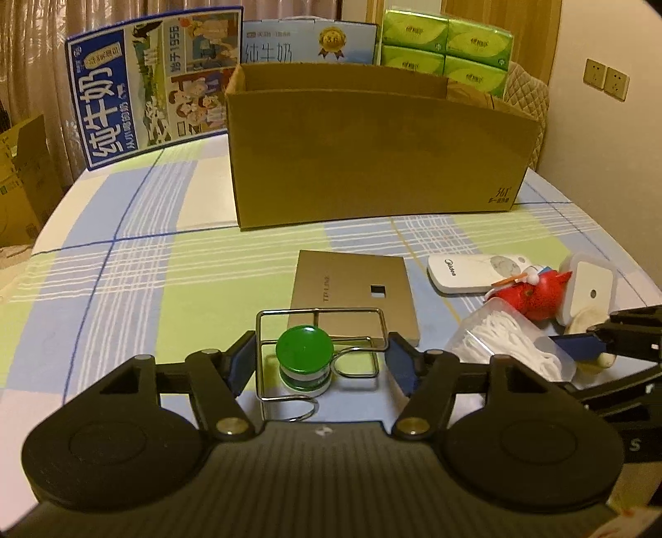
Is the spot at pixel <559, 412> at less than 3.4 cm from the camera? No.
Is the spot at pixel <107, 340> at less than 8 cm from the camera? No.
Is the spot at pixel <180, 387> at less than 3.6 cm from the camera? No.
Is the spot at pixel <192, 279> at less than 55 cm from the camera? Yes.
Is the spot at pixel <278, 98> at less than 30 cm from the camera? Yes.
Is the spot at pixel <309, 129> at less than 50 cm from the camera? Yes.
